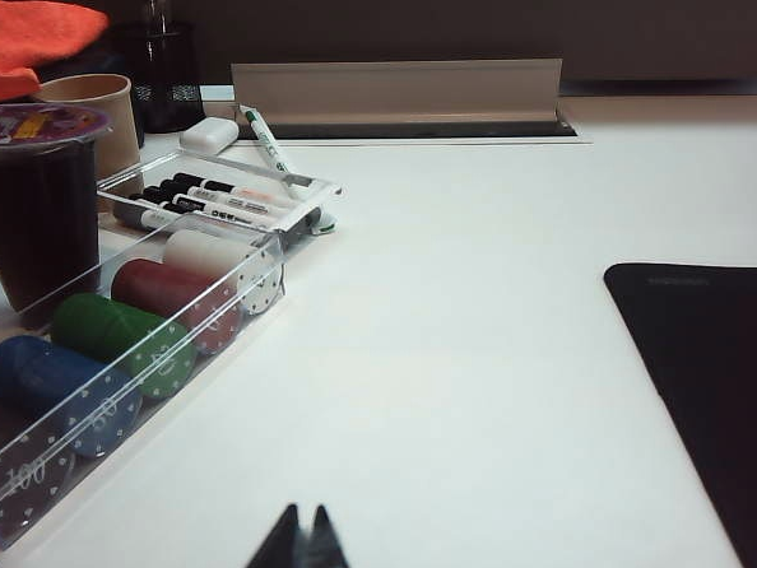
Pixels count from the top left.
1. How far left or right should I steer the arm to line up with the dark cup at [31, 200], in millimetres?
160 millimetres to the left
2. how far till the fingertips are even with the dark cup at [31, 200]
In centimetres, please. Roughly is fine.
About 22 centimetres
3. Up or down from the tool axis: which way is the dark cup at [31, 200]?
Down
